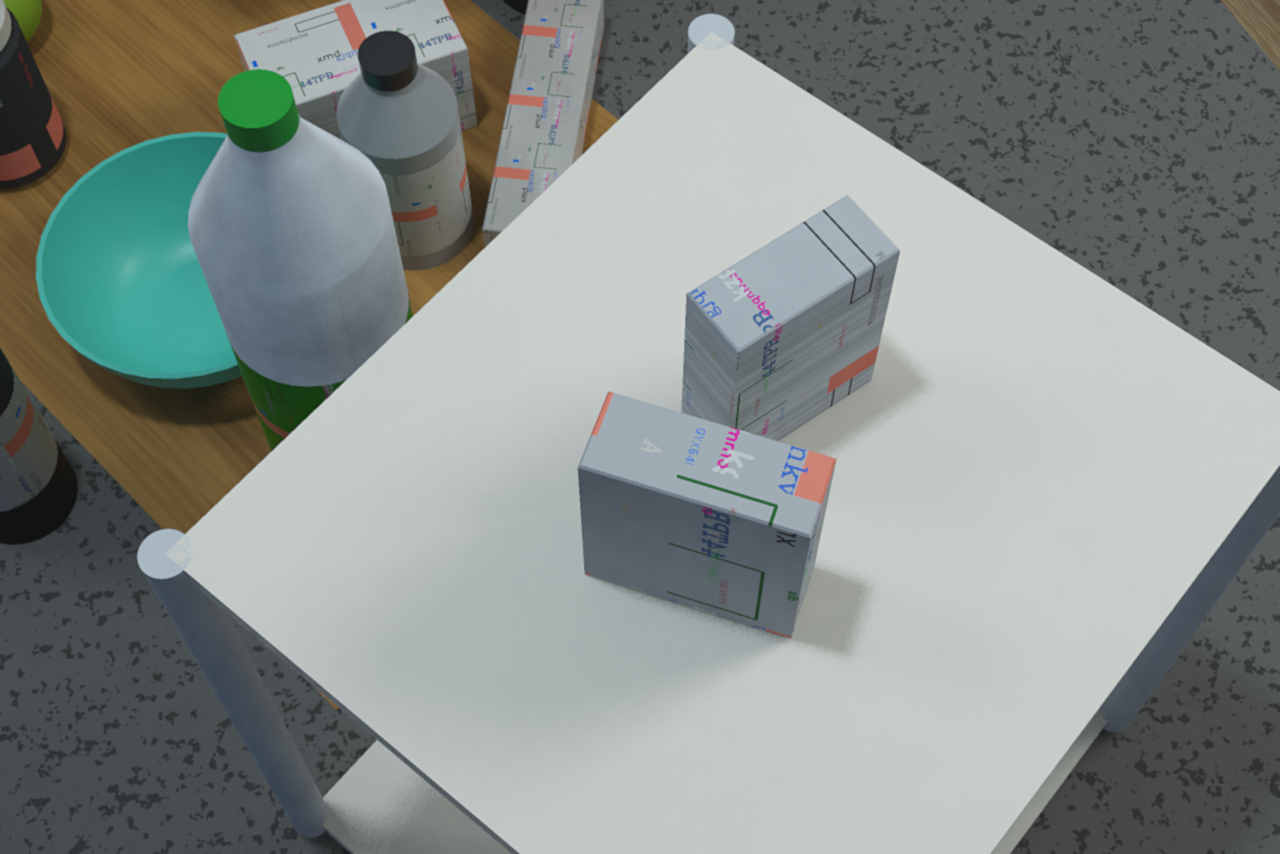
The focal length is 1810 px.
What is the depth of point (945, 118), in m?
1.114
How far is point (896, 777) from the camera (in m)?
0.586
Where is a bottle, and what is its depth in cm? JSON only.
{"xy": [294, 252], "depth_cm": 76.5}
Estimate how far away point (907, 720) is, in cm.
59.5
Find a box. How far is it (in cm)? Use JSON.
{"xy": [789, 325], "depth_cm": 57.2}
